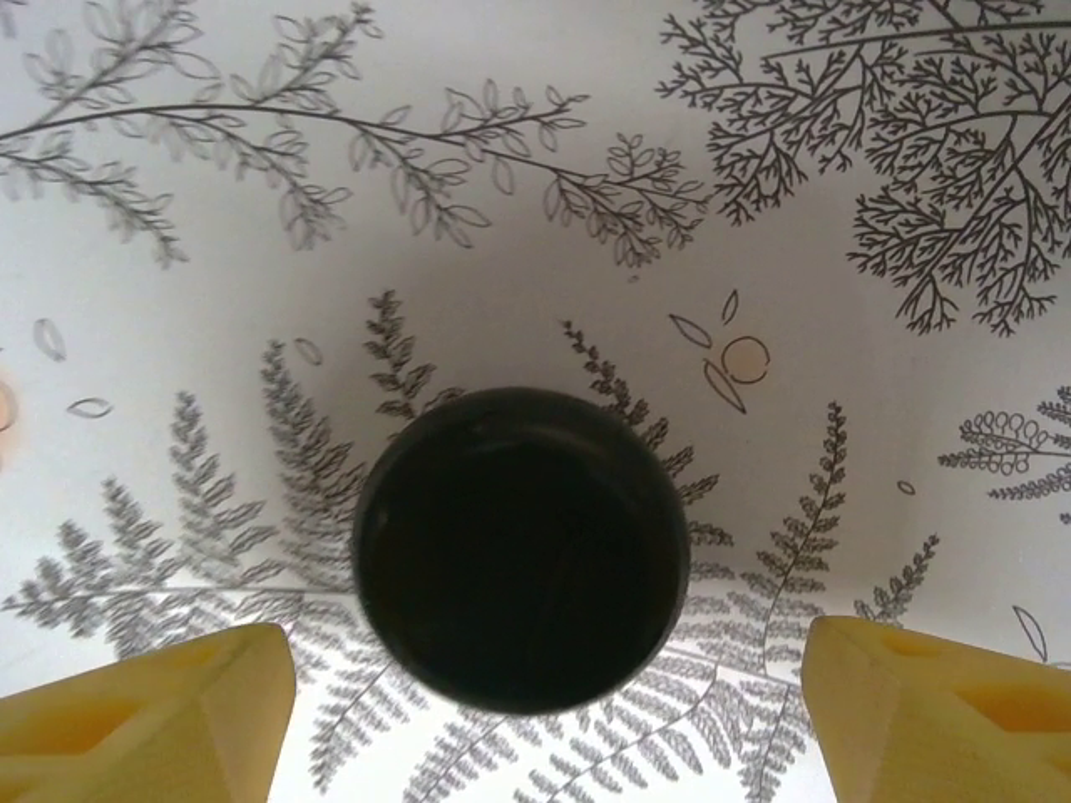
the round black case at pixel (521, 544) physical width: 4.8 cm
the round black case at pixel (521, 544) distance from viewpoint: 8.9 cm
